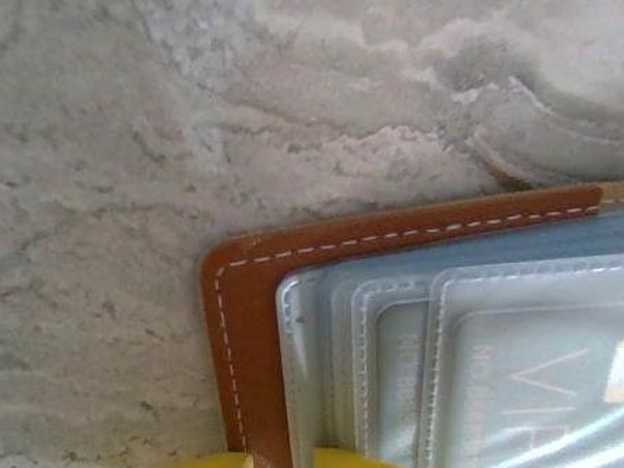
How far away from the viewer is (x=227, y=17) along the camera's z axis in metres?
0.062

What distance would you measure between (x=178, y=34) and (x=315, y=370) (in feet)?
0.162

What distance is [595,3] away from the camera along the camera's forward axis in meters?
0.077

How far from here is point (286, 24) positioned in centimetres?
6.4

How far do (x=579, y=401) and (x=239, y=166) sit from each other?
0.064 meters

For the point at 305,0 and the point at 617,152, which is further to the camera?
the point at 617,152

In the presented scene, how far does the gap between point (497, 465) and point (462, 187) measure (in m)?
0.046

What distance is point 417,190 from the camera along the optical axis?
0.080m

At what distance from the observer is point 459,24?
7.2 centimetres

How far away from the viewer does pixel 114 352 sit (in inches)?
2.91

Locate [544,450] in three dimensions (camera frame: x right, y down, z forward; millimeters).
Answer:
(38, 36, 91)

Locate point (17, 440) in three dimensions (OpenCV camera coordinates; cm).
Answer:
(-4.3, 3.0, 7.5)

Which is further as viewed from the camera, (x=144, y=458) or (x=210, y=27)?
(x=144, y=458)

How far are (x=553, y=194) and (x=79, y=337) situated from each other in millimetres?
71

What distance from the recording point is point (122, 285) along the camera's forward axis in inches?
2.77

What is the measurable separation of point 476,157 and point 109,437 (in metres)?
0.068

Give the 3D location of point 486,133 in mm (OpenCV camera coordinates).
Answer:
(24, -14, 80)

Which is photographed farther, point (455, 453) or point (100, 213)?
point (455, 453)

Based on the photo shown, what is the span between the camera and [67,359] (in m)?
0.072

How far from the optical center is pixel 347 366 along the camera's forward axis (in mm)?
79

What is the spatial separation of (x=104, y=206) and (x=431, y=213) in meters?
0.044
